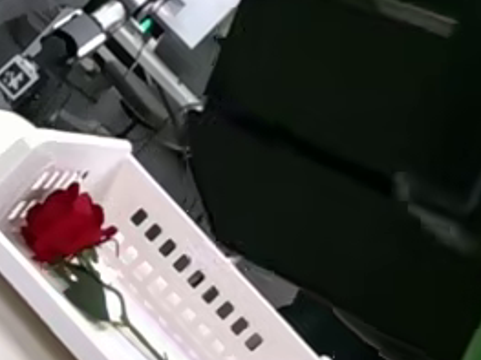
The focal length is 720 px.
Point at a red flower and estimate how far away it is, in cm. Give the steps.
Location: (70, 222)
Edges: (26, 243), (100, 207)
Span in the image = √((100 − 26)² + (243 − 207)²) = 82 px
Physical span ≈ 7.9 cm
Depth = focal length × physical span / span in the image = 720 × 7.9 / 82 = 69.4 cm
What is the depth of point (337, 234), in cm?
10.9
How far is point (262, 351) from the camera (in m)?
0.84
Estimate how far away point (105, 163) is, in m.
0.81
